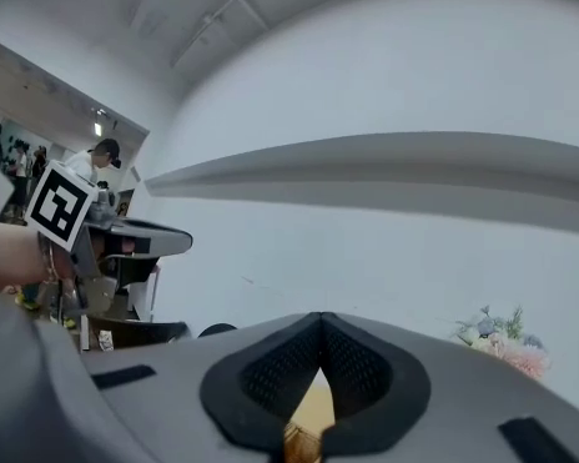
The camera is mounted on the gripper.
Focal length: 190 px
The depth of the point at (x=214, y=182) is 1174 millimetres.
The point at (x=433, y=96) sits deeper in the scene than the point at (x=155, y=255), by 124 millimetres.
Seen from the camera, the point at (x=287, y=146) lies at a depth of 608 millimetres.
The point at (x=397, y=222) appears at a camera distance of 484 millimetres.
Looking through the camera, the point at (x=411, y=104) is about 363 millimetres away.
The picture puts the point at (x=493, y=300) at a depth of 287 millimetres.
